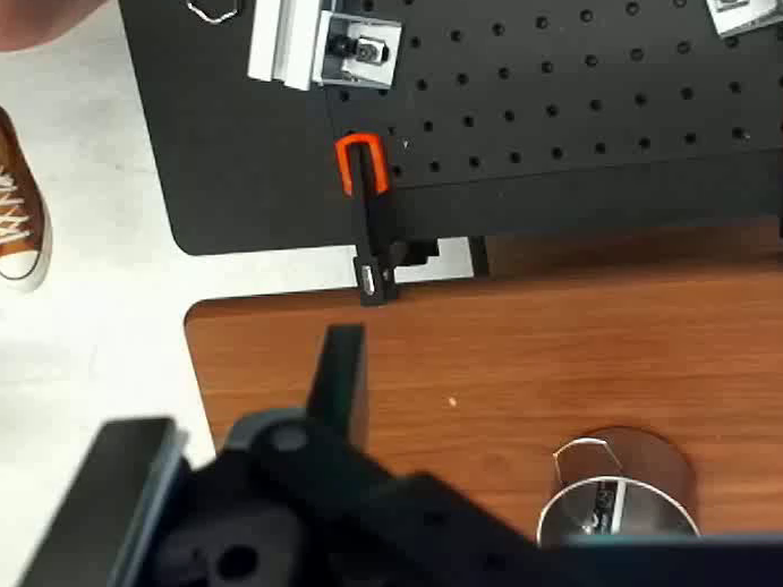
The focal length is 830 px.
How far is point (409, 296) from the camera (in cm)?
55.5
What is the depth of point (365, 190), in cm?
52.8
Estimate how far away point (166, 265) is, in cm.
164.9
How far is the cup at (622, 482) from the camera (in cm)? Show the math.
Physical span ~ 9.1 cm
Edges: (553, 487), (696, 477)
Span in pixels = sqrt((696 - 553)**2 + (487 - 477)**2) = 143 px
Distance from the camera = focal length * physical span / span in pixels = 830 * 9.1 / 143 = 52.8 cm
